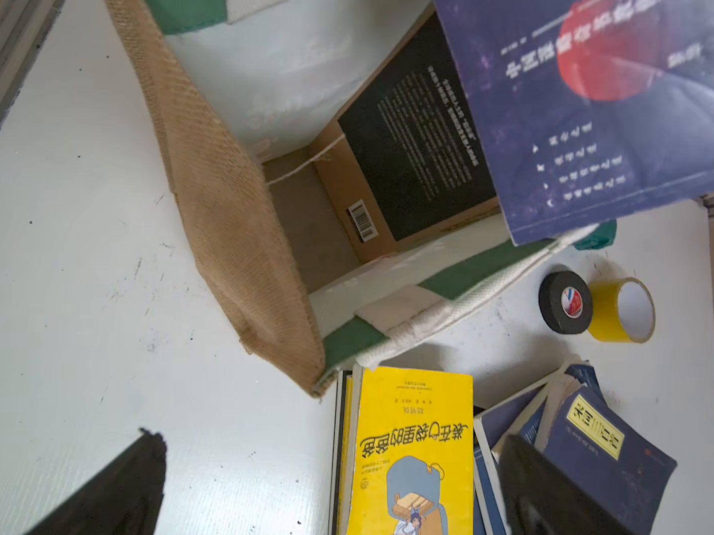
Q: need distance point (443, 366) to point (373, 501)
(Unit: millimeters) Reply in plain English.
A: 169 millimetres or so.
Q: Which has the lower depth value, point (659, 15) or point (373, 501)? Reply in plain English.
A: The nearer one is point (659, 15).
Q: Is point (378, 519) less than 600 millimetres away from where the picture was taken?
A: yes
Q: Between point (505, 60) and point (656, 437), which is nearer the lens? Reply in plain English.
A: Closer: point (505, 60)
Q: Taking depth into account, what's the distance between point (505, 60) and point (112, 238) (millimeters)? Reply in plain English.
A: I'd say 346 millimetres.
